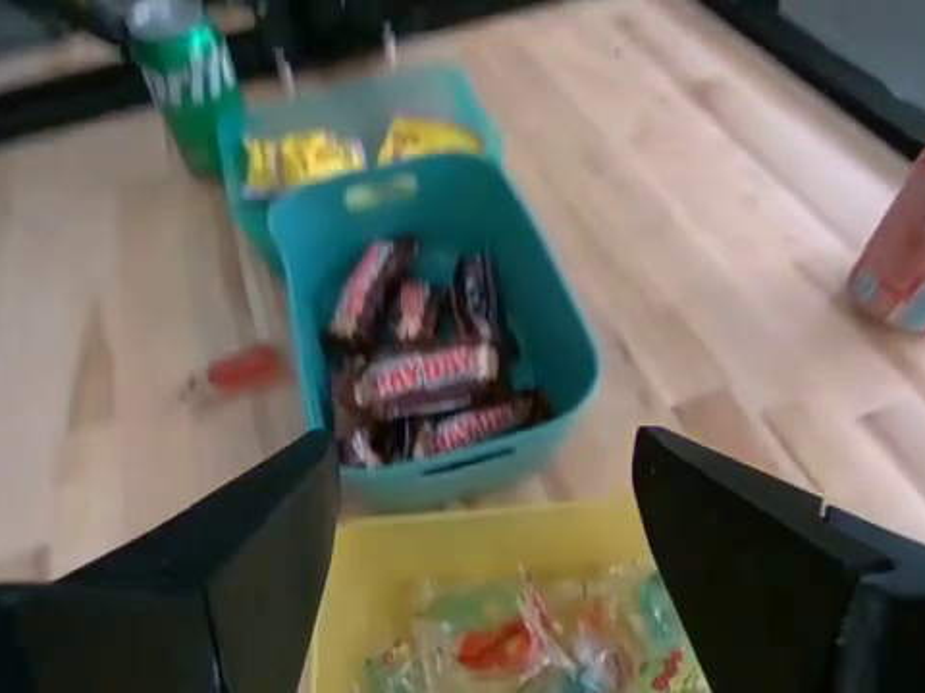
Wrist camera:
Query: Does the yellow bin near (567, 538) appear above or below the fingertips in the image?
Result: below
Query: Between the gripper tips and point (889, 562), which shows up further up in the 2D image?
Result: the gripper tips
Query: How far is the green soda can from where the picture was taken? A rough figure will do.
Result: roughly 432 mm
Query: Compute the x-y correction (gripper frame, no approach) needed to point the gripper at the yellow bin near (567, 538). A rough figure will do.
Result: right: 48 mm, down: 124 mm
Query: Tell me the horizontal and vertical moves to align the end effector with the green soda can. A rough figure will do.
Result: left: 191 mm, up: 101 mm
